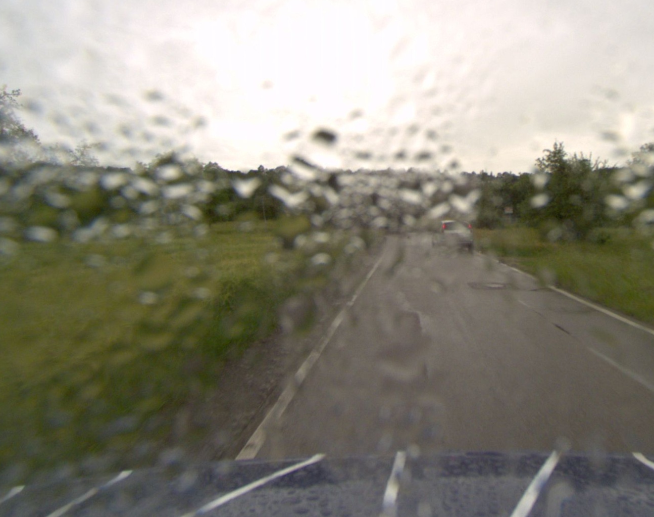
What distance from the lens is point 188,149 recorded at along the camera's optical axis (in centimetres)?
7406

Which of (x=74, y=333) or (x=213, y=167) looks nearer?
(x=74, y=333)

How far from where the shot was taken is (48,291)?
1015cm

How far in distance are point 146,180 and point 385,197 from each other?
3715 centimetres

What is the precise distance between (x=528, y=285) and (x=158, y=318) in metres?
9.22

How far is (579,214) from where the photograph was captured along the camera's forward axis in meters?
20.5

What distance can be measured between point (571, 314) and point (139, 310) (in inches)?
277

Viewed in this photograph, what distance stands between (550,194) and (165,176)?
58.5 metres

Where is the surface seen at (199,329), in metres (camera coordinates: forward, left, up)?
(6.15, 1.49, -0.85)

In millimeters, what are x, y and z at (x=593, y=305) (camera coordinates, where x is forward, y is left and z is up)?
(8679, -5469, -974)

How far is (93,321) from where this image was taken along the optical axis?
607 centimetres

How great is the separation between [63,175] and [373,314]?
34.0 m

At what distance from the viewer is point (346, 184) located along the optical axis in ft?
165

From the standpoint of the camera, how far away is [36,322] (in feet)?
20.8

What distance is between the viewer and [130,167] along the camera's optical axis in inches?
2748

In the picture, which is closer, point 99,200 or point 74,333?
point 74,333

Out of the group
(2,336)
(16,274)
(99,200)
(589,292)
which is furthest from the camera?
(99,200)

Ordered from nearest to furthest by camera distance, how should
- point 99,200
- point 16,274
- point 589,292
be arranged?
point 589,292 < point 16,274 < point 99,200

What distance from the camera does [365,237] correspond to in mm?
24967

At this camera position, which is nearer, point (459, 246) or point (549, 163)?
point (459, 246)

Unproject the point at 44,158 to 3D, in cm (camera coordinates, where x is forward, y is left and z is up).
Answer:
(3500, 1882, 702)

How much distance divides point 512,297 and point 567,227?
51.9 ft

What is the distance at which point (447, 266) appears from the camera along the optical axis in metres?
16.6
